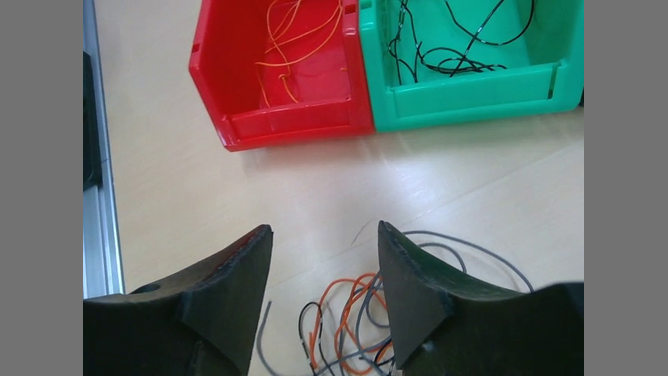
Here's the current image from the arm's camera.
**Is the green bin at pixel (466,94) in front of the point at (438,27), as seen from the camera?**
yes

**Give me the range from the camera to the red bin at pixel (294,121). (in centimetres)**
about 22.2 centimetres

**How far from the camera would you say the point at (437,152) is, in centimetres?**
about 22.4 centimetres

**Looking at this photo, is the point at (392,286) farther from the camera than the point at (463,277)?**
yes

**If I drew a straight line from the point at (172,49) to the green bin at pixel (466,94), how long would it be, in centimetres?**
about 32.6 centimetres

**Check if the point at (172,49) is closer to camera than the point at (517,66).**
no

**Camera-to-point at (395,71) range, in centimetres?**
about 24.4 centimetres

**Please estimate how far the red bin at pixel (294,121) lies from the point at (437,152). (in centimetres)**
about 10.5 centimetres

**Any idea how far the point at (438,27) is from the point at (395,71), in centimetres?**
about 5.3 centimetres

